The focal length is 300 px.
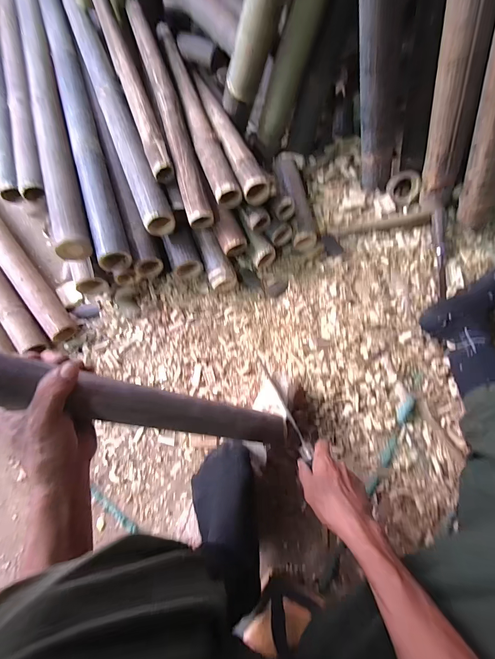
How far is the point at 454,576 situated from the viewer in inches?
14.98

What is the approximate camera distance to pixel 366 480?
0.57 meters

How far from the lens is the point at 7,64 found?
0.88 metres

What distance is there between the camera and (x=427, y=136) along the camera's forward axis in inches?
24.93

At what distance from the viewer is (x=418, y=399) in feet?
2.00

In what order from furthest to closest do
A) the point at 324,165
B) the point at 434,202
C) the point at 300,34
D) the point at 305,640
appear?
the point at 324,165 > the point at 434,202 > the point at 300,34 > the point at 305,640

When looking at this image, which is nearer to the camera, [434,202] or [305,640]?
[305,640]

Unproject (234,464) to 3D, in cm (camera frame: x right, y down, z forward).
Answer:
(-2.1, 22.9, 51.1)

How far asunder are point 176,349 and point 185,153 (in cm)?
41.7

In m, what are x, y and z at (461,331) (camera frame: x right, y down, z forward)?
(0.421, 0.004, 0.594)

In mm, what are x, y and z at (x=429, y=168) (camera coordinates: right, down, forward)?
(404, -357, 669)

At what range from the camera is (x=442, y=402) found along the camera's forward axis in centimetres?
61.5

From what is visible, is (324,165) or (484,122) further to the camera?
(324,165)

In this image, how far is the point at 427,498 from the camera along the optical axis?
56.2cm

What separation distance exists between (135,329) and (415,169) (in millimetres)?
757

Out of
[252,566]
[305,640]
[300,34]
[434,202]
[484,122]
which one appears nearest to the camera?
[305,640]

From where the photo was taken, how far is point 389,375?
62.4 cm

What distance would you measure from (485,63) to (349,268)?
0.39m

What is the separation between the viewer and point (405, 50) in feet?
1.89

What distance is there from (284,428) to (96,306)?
0.49 m

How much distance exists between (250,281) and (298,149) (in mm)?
424

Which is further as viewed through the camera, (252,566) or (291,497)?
(291,497)

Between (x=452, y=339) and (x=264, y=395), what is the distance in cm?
39.3
